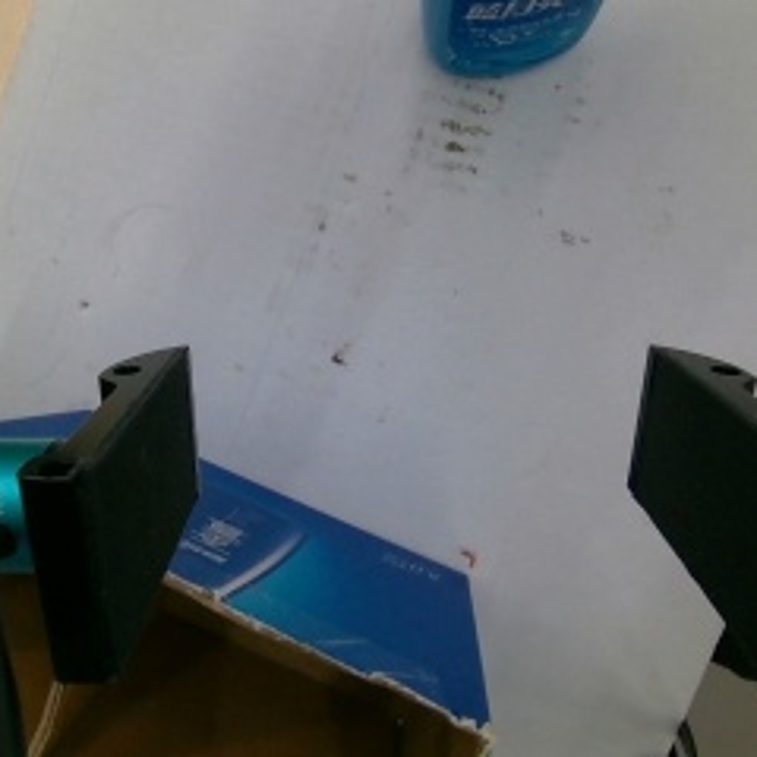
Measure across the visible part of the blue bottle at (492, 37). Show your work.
True span: about 8.0 cm
Opposite edges: (427, 37), (578, 37)
Span in pixels = 578 - 427 = 151 px
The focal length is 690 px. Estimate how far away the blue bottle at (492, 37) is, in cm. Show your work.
Depth = focal length * true span / span in pixels = 690 * 8.0 / 151 = 36.6 cm
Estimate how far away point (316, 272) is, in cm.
39.2
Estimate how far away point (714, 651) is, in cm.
39.1
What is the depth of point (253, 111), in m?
0.392
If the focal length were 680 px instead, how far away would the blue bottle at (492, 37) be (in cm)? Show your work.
Depth = focal length * true span / span in pixels = 680 * 8.0 / 151 = 36.0 cm
